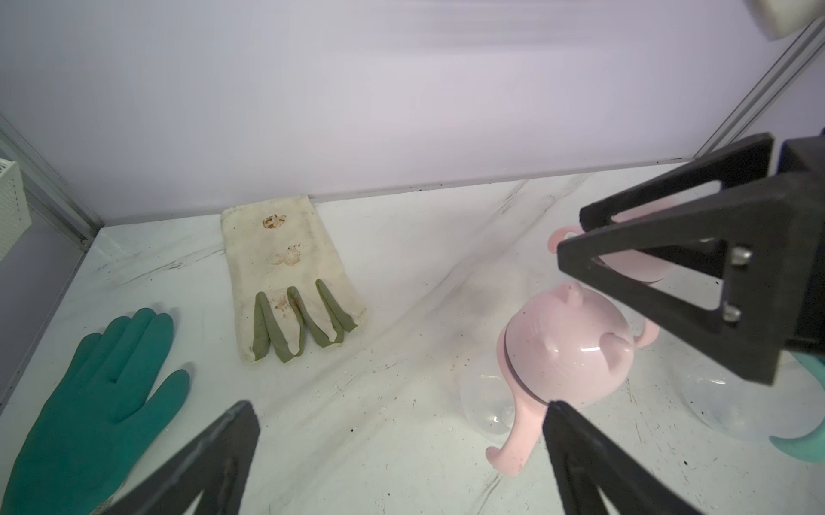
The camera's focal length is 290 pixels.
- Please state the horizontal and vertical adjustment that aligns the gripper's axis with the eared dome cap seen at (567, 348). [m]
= 0.091 right / 0.030 down
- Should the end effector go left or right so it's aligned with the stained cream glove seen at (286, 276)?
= left
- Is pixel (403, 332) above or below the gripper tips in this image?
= above
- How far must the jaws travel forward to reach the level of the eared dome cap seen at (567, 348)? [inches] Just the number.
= 2.4
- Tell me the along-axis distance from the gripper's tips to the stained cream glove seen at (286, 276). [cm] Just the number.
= 26.3
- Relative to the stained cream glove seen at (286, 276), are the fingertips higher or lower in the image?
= lower
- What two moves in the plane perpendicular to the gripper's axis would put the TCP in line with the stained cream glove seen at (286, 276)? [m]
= 0.155 left / 0.107 down
